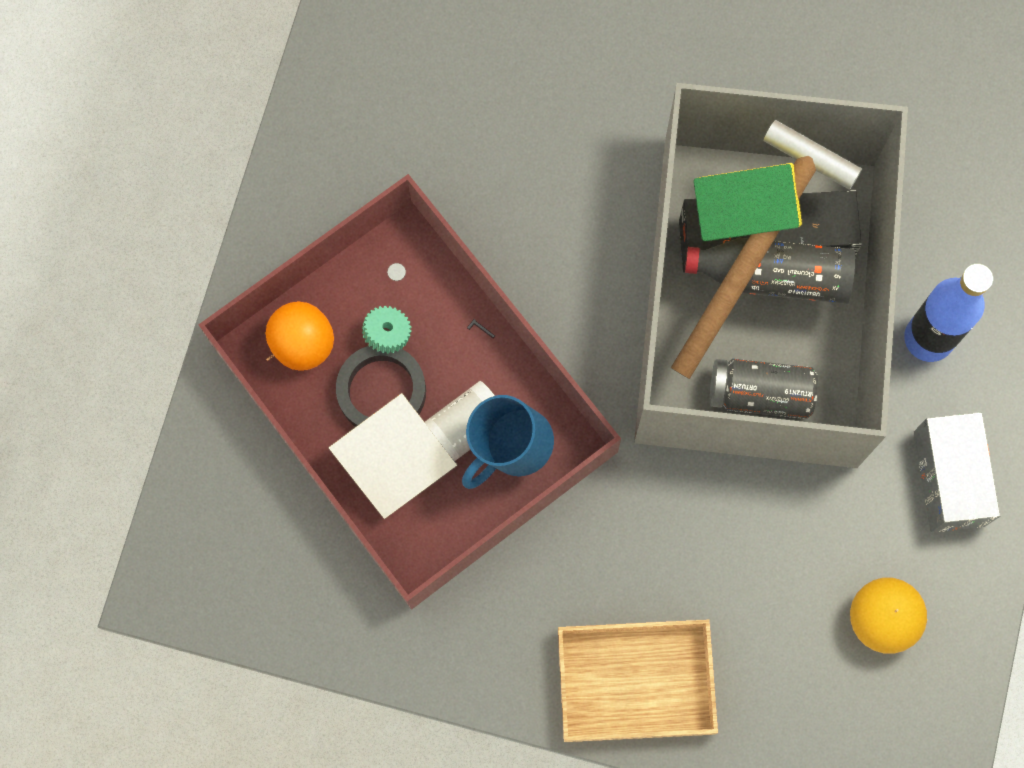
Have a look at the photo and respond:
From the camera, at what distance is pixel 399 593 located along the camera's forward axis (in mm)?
1992

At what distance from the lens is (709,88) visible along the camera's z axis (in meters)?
1.97

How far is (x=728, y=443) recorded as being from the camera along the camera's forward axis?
199.1cm

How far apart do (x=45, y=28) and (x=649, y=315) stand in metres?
1.64

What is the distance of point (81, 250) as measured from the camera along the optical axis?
10.094 ft

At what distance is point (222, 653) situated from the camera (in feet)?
6.53

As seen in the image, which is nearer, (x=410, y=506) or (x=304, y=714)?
(x=410, y=506)

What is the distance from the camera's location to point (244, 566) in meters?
2.02

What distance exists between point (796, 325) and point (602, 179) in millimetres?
293

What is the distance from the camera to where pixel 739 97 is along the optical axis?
6.491ft

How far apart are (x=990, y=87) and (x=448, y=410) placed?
0.78 meters

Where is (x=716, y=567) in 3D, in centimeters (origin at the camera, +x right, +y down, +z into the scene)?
(23.4, 21.0, 201.0)

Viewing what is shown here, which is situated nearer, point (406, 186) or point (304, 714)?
point (406, 186)

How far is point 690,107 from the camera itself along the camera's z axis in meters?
2.02

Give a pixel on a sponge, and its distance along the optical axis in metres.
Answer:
(747, 202), 1.938 metres

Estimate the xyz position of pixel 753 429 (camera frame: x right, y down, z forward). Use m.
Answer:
(0.263, 0.050, 1.912)

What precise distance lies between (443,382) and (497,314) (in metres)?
0.10

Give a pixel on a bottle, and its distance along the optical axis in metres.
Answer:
(948, 314), 1.919 metres
